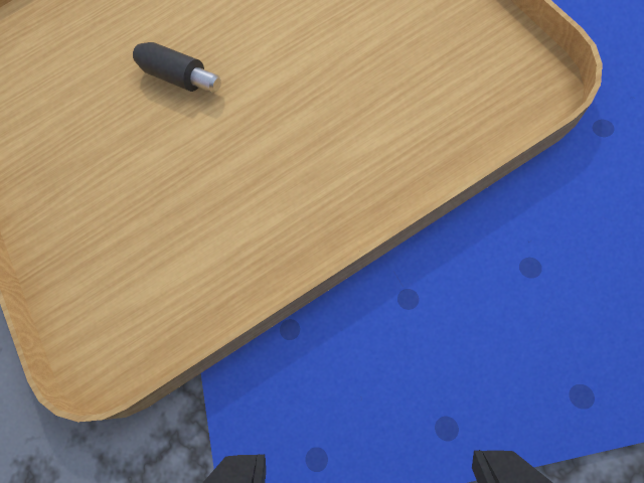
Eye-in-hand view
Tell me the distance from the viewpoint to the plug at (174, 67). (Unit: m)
I'd say 0.224 m.
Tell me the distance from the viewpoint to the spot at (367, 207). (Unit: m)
I'd say 0.204 m.
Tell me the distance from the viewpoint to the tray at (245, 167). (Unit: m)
I'd say 0.219 m.
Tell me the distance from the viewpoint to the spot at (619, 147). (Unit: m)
I'd say 0.199 m.
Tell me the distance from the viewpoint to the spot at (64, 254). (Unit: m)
I'd say 0.219 m.
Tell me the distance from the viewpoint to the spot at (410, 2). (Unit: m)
I'd say 0.234 m.
